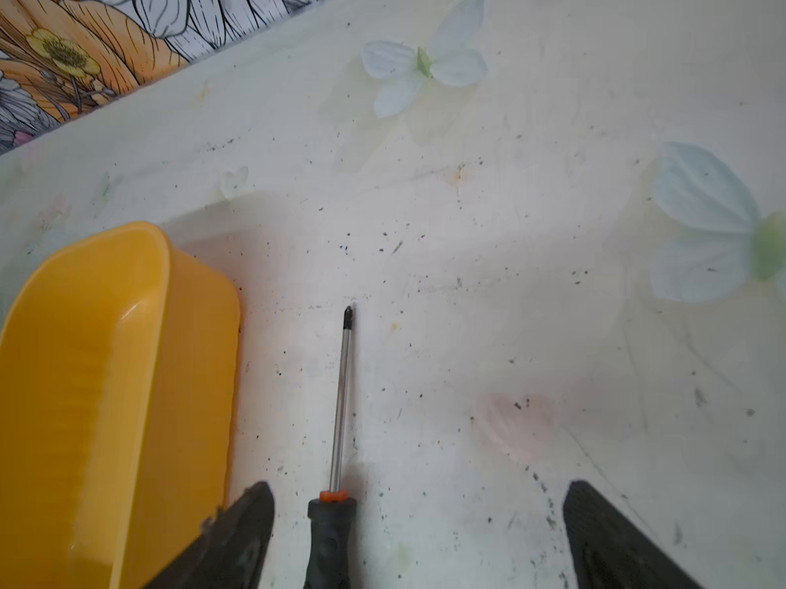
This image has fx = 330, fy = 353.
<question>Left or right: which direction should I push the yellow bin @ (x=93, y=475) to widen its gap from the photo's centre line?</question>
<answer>Left</answer>
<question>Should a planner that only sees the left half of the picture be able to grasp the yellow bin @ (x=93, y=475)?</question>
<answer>Yes</answer>
